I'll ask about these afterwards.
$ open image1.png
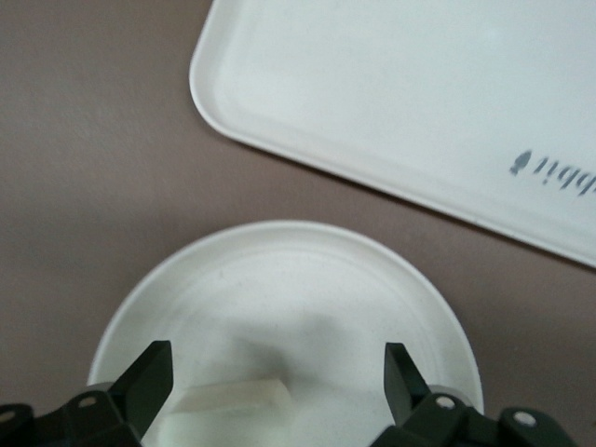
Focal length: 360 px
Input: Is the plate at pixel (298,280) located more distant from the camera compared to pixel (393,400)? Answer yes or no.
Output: Yes.
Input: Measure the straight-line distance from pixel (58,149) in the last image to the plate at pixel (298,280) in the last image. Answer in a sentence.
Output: The distance is about 6.1 in.
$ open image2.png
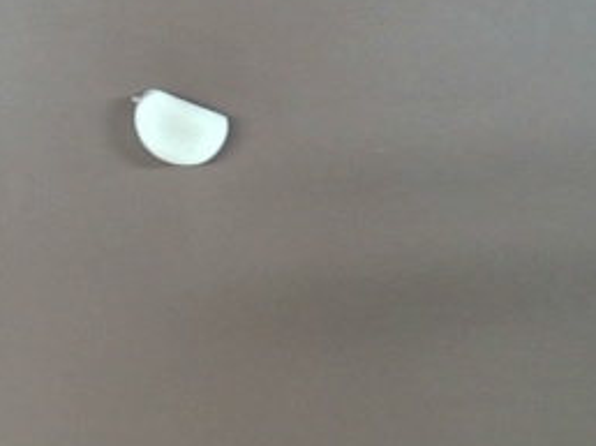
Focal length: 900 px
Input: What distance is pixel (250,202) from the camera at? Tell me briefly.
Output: 25.2 in from the camera.
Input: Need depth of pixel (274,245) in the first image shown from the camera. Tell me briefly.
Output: Around 7.6 in.
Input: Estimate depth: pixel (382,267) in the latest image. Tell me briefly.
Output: Roughly 26.2 in from the viewpoint.
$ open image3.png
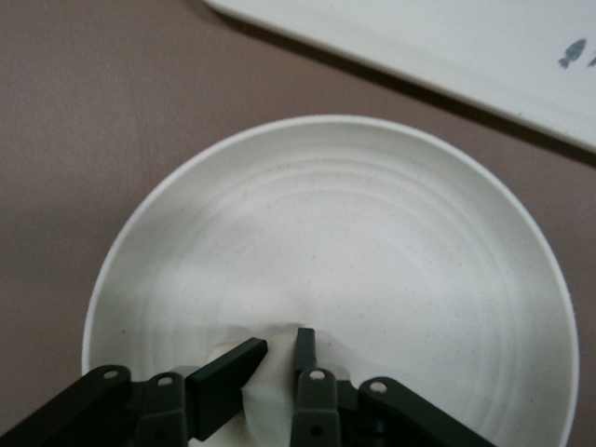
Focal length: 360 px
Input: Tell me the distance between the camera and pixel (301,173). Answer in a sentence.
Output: It's about 6.2 in away.
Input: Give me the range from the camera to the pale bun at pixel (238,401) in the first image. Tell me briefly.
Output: Approximately 7.1 in.
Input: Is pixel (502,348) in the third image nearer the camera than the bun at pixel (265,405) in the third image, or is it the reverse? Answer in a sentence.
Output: The bun at pixel (265,405) in the third image is in front.
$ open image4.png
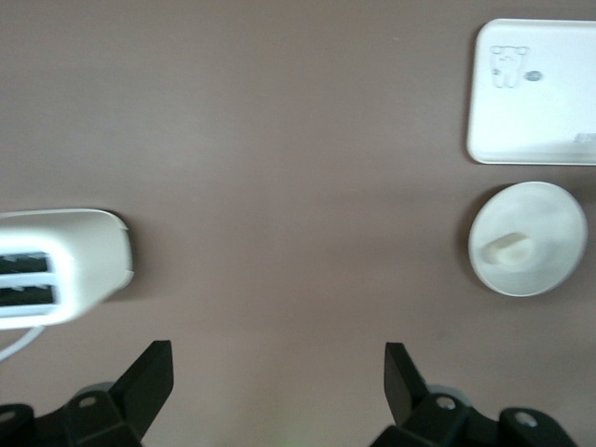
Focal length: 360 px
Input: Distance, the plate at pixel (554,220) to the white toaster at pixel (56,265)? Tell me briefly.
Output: Straight line: 30.3 in.
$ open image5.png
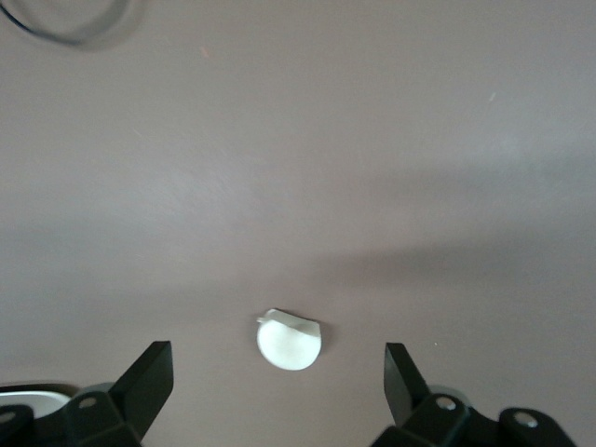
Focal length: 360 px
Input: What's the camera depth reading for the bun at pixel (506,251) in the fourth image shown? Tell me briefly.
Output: 24.2 in, roughly.
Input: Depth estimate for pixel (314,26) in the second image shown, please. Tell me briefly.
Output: 24.8 in or so.
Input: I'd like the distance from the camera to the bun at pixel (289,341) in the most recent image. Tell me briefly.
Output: 13.3 in.
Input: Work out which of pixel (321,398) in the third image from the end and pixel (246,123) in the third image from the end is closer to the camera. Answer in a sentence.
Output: Pixel (321,398) in the third image from the end is the nearer one.
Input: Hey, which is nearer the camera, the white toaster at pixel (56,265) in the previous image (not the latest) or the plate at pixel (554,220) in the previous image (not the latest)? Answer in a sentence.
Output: That would be the white toaster.
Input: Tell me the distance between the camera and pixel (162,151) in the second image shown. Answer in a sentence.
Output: I'd say 23.3 in.
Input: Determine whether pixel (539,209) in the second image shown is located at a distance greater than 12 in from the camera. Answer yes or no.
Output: Yes.
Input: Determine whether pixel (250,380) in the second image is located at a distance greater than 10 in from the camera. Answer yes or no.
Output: Yes.
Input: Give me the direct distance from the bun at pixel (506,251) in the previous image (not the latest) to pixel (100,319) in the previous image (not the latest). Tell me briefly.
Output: About 28.0 in apart.
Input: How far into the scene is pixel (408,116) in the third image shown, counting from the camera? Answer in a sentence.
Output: The camera is 6.6 in from pixel (408,116) in the third image shown.
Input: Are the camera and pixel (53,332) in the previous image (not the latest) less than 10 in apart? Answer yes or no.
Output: No.
